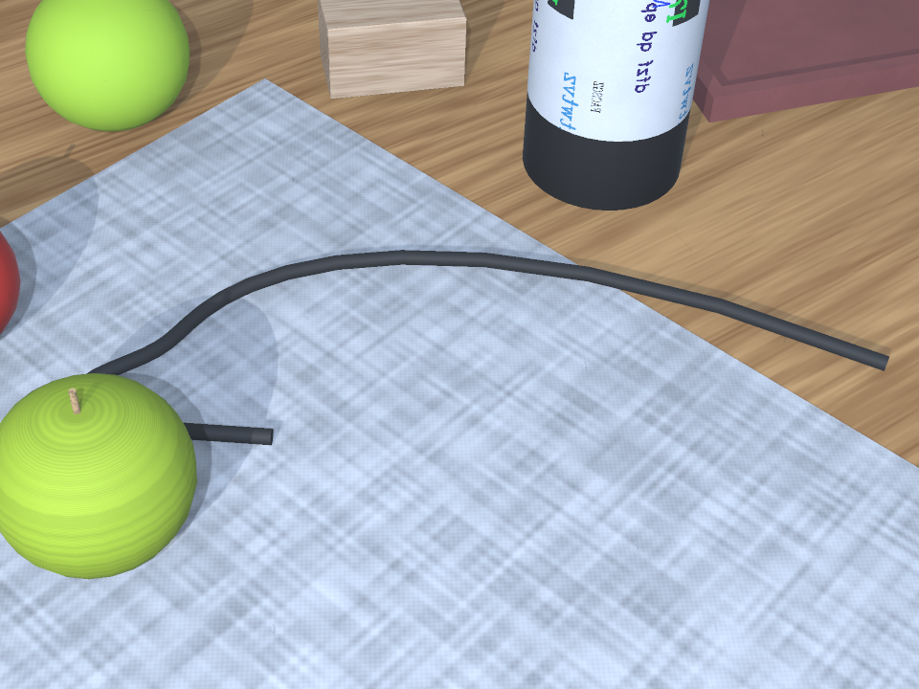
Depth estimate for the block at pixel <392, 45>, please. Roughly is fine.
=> 71 cm
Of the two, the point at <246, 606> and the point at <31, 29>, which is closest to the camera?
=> The point at <246, 606>
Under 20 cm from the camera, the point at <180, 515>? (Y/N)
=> N
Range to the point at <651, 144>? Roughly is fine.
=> 65 cm
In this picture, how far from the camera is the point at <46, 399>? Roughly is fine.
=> 49 cm
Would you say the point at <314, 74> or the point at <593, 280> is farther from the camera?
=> The point at <314, 74>
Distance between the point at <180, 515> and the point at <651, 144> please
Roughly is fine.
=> 28 cm
